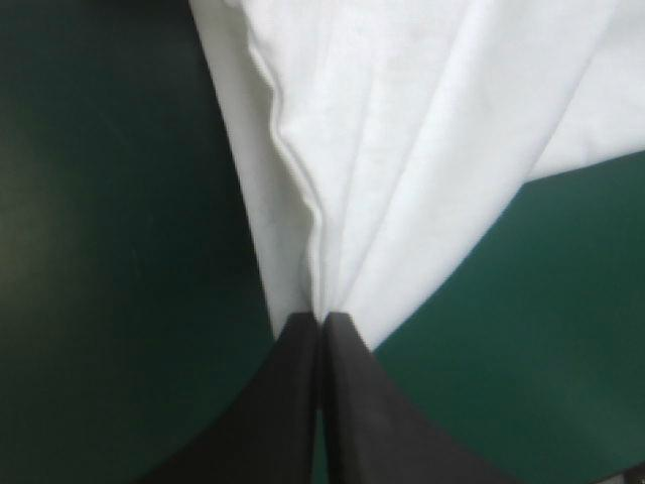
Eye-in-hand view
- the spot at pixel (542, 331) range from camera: 21 centimeters
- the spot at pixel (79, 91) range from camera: 15 centimeters
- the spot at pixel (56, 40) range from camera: 15 centimeters
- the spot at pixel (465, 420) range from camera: 21 centimeters
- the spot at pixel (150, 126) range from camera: 16 centimeters
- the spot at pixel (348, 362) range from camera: 9 centimeters
